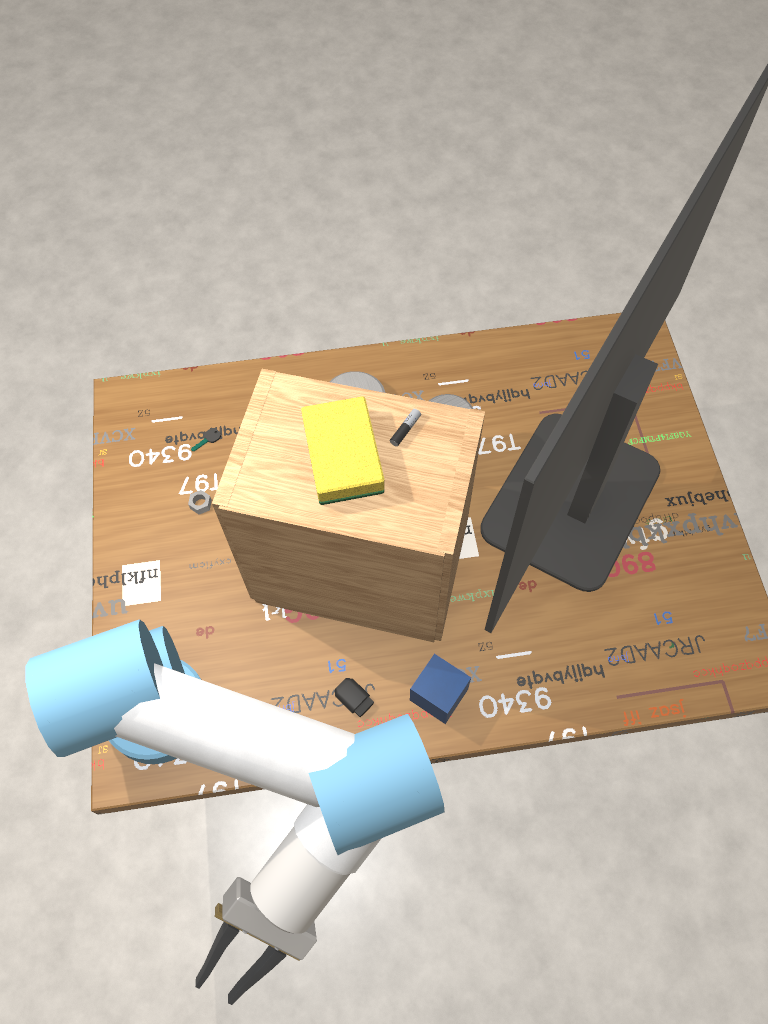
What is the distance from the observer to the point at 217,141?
7.591 feet

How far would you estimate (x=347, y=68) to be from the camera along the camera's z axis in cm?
243.9

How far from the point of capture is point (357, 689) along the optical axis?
1012 millimetres

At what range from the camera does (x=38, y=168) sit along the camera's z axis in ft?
7.470

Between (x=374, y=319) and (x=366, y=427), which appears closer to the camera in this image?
(x=366, y=427)

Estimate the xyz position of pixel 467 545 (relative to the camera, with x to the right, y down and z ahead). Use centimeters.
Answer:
(10.6, 4.2, 110.7)

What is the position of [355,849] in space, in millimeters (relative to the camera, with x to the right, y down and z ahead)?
(-24, 286, 742)

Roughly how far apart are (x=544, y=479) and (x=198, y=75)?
221.8 cm

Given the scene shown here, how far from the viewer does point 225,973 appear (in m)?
1.429

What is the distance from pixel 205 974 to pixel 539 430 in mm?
748

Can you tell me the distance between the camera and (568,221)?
2168 mm

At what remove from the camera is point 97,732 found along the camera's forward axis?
737 millimetres

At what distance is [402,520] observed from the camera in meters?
0.843

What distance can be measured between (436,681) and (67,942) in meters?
0.917

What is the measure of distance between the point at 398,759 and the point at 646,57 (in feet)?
7.776

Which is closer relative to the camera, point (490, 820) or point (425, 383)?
point (425, 383)

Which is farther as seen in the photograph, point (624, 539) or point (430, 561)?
point (624, 539)
